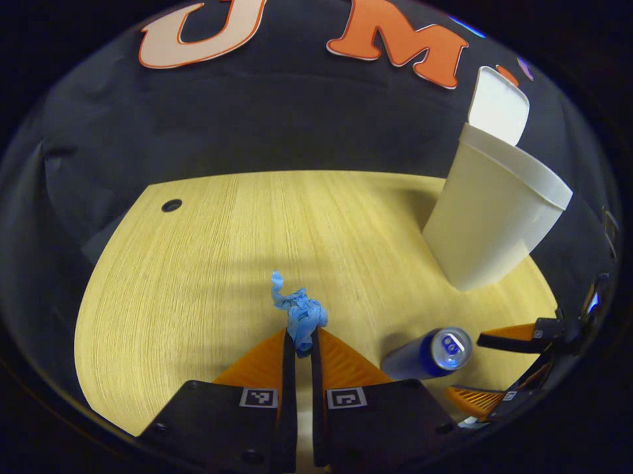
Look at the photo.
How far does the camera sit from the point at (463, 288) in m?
0.30 m
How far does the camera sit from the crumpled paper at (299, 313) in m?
0.14 m
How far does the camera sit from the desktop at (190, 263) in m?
0.30 m
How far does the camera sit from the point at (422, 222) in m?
0.43 m
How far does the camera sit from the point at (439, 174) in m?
0.63 m
